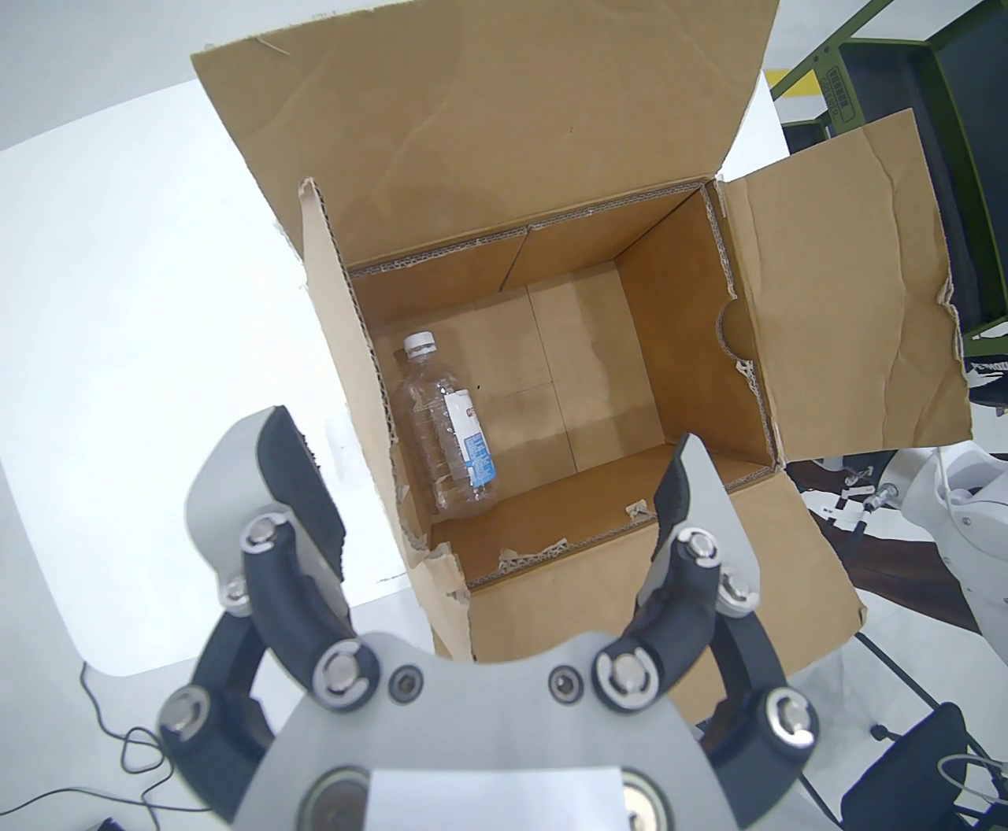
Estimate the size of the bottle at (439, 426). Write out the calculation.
Real span ≈ 18.4 cm
Edge pixels: (408, 337), (472, 516)
Span in pixels = √((472 - 408)² + (516 - 337)²) = 190 px
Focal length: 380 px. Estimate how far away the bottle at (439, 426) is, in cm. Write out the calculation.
Depth = focal length · real span / span in pixels = 380 · 18.4 / 190 = 36.8 cm
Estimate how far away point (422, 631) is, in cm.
42.3
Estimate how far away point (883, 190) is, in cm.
22.6
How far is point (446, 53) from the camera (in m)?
0.166
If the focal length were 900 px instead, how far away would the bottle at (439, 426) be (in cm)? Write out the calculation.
Depth = focal length · real span / span in pixels = 900 · 18.4 / 190 = 87.2 cm
